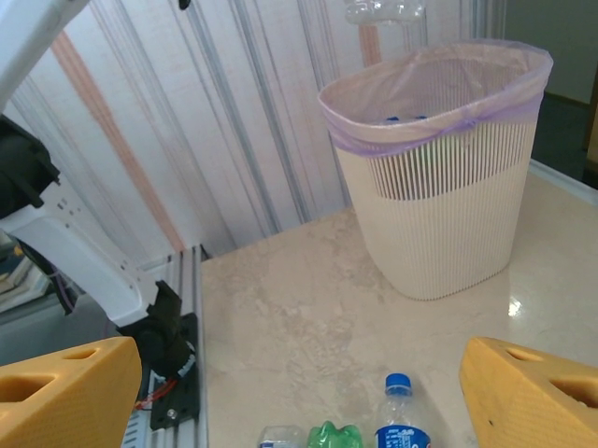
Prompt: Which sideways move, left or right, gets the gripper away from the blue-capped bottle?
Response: left

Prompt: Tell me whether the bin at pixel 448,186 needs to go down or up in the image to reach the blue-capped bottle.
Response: down

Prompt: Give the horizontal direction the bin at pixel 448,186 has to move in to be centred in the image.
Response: left

